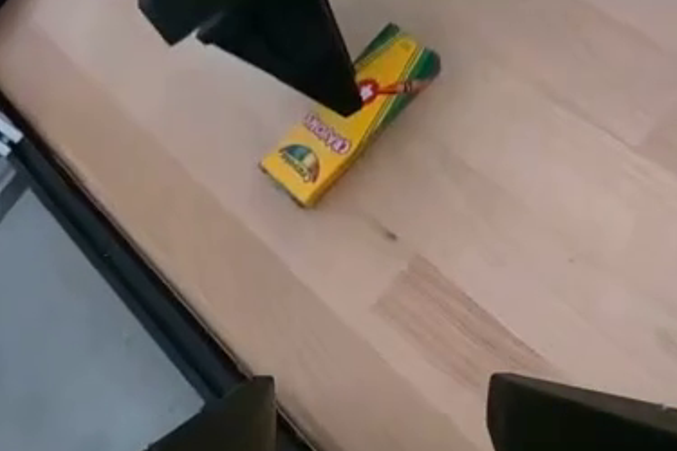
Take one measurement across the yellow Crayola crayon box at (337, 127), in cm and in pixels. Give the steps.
Physical size ≈ 9.7 cm
Opposite edges: (282, 185), (418, 43)
Apparent size = √((418 - 282)² + (185 - 43)²) = 197 px
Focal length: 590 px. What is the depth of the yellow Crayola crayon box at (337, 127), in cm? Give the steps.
Distance = focal length · physical size / apparent size = 590 · 9.7 / 197 = 29.1 cm
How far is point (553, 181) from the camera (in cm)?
26.1
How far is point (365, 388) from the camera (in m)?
0.271
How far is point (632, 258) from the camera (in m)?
0.243
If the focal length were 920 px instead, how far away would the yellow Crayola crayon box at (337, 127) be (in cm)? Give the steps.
Distance = focal length · physical size / apparent size = 920 · 9.7 / 197 = 45.3 cm
